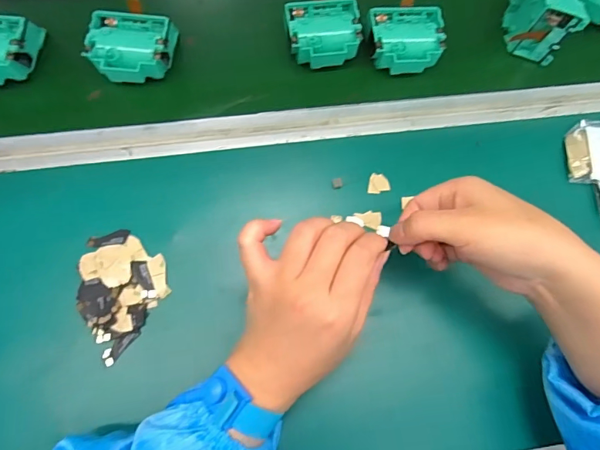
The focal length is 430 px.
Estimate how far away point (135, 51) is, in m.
0.420
